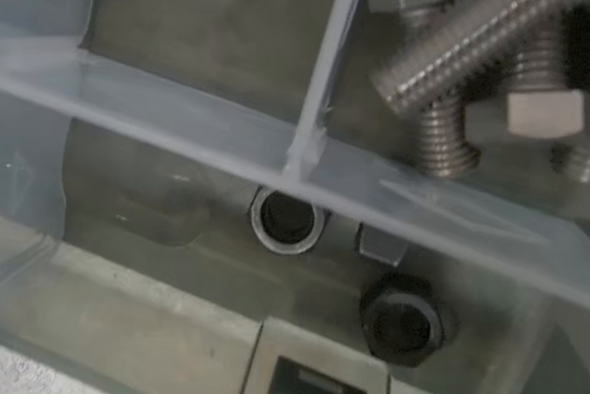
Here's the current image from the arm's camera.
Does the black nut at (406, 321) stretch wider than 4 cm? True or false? false
